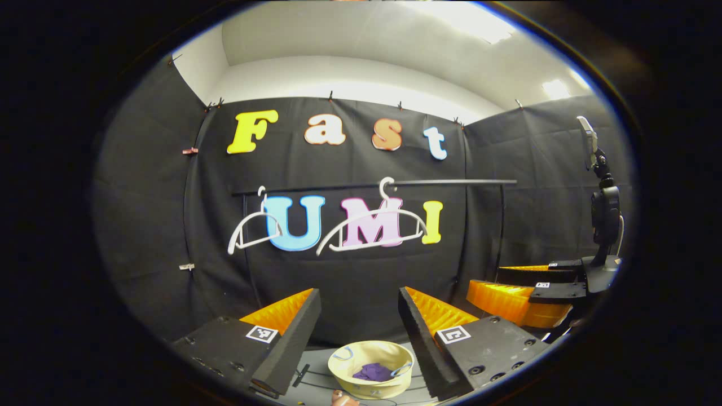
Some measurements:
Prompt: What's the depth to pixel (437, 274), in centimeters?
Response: That's 105.6 centimeters.

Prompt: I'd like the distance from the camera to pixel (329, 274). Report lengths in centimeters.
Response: Roughly 89.4 centimeters.

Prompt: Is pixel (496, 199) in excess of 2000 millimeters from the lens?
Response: No.

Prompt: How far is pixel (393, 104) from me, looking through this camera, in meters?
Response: Estimated at 1.113 meters.

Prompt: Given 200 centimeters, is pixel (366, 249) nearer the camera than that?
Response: Yes.

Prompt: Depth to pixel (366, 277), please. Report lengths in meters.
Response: Approximately 0.940 meters.

